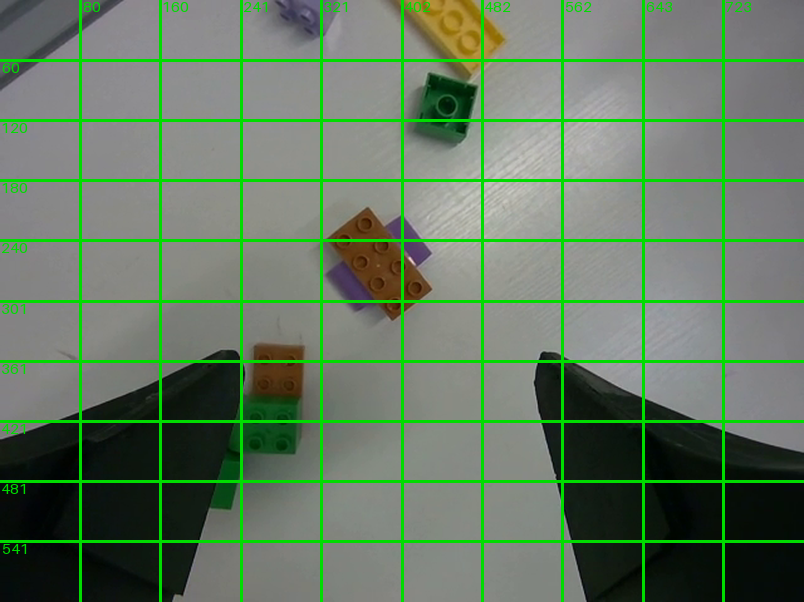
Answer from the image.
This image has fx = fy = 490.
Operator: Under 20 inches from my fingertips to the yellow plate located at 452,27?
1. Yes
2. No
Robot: 1
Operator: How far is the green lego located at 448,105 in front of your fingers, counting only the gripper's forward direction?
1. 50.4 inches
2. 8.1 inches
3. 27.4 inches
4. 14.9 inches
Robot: 2
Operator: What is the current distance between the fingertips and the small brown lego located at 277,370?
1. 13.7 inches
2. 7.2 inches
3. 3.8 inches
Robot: 2
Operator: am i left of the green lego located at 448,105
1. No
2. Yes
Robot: 2
